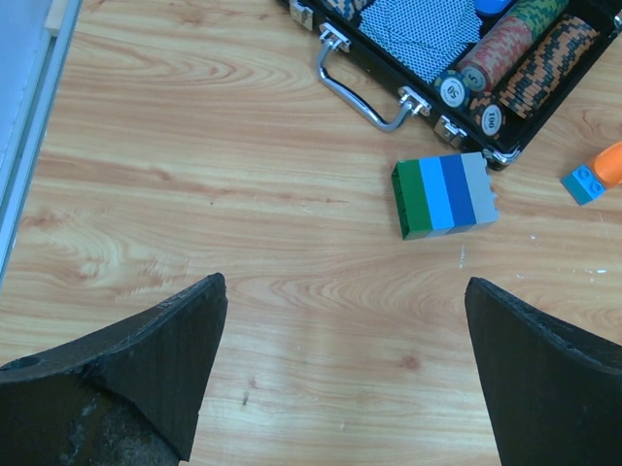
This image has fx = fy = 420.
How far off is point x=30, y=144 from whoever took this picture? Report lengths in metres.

0.424

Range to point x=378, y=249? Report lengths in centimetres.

37.0

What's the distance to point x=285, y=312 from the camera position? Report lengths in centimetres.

35.9

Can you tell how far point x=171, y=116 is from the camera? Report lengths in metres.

0.404

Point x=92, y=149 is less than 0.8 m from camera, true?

yes

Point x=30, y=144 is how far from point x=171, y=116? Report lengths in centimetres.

14.1

